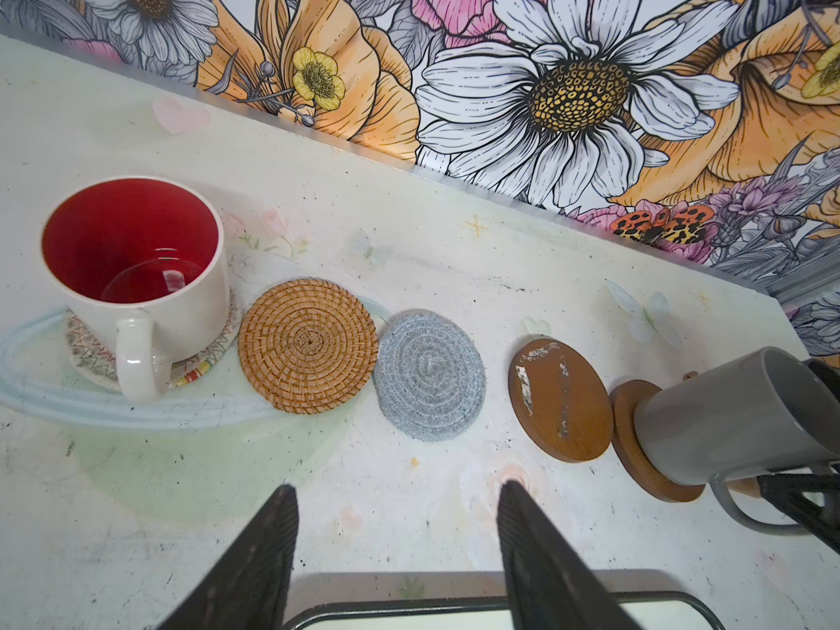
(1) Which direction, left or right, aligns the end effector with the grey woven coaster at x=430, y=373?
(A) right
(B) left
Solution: A
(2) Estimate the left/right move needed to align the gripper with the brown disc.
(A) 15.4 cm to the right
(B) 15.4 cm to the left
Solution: A
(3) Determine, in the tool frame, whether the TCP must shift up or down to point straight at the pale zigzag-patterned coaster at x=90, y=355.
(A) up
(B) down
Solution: B
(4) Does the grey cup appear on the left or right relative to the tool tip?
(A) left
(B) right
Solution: B
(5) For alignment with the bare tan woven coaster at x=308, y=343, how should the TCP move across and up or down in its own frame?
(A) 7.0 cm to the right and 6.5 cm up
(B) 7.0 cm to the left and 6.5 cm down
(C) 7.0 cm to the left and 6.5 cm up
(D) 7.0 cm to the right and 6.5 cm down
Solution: B
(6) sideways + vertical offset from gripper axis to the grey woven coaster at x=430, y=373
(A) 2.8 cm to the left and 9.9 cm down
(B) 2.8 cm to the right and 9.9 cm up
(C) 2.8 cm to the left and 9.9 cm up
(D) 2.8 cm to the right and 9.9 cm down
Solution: D
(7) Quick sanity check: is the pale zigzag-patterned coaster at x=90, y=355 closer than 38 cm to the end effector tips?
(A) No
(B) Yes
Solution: B
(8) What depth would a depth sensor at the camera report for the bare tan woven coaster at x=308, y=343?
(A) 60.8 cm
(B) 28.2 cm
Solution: B
